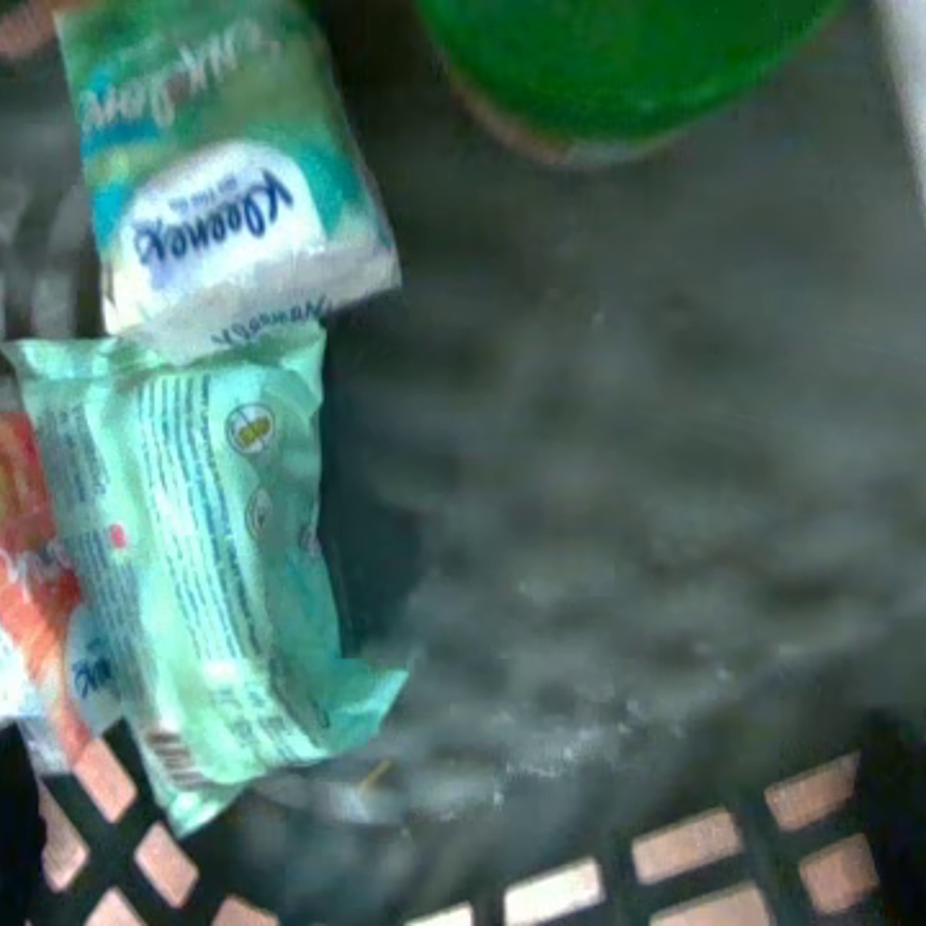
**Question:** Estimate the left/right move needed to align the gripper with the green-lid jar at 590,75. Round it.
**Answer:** Right: 2 centimeters

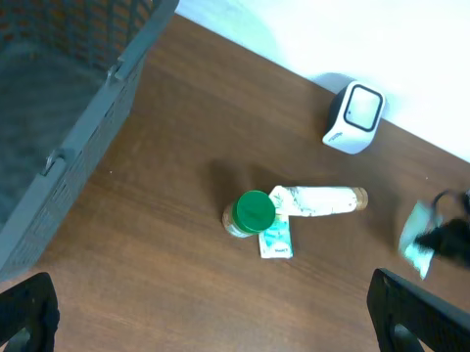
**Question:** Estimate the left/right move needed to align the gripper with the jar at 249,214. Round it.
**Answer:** Right: 5 centimeters

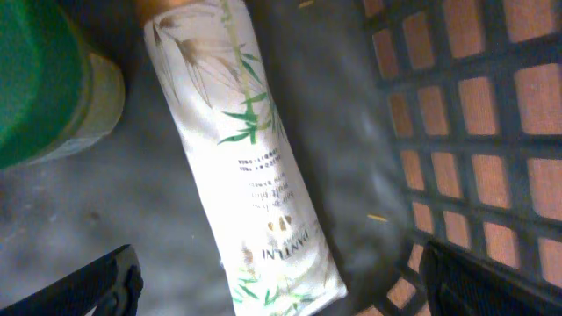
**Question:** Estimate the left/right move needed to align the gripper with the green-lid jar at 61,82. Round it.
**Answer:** Left: 6 centimeters

